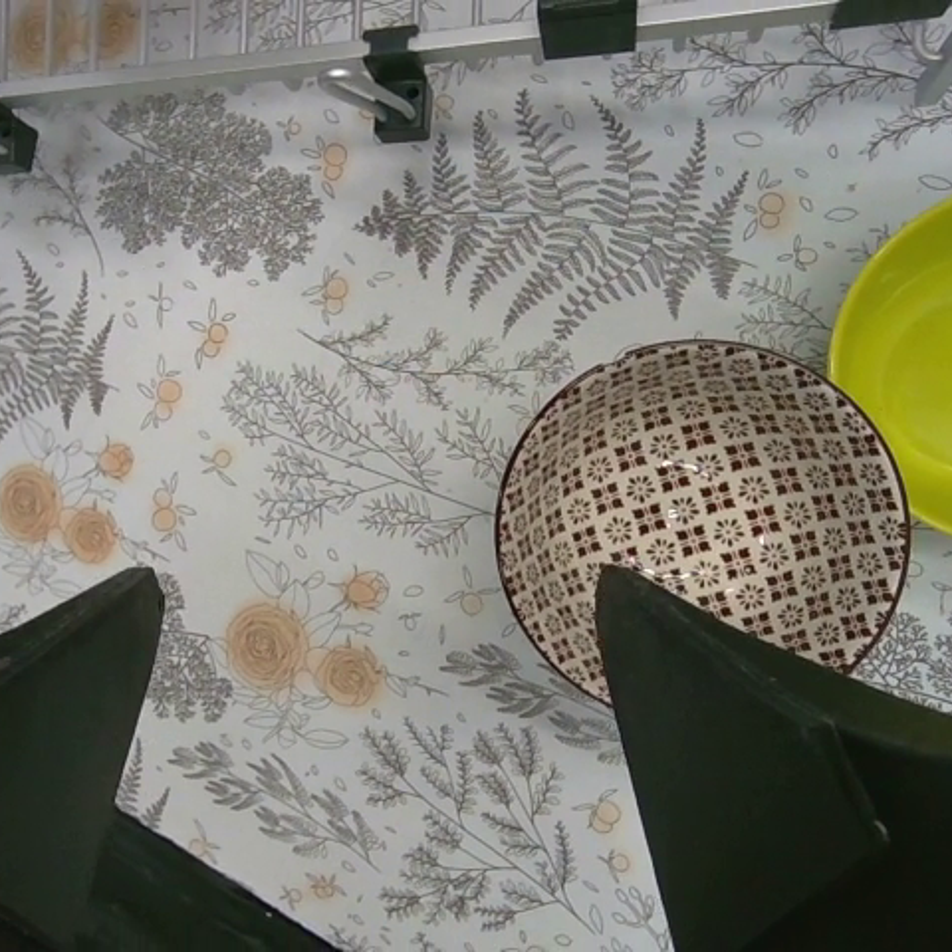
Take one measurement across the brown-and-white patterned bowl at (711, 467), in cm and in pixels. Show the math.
Physical size ≈ 11.5 cm
Opposite edges: (497, 539), (901, 489)
Size in pixels = sqrt((901 - 497)^2 + (539 - 489)^2) = 407 px
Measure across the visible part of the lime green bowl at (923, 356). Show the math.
Physical size ≈ 9.4 cm
Opposite edges: (923, 215), (923, 520)
Size in pixels = 520 - 215 = 305 px
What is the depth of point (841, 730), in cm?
7.2
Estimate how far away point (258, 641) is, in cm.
35.6
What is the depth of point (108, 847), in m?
0.38
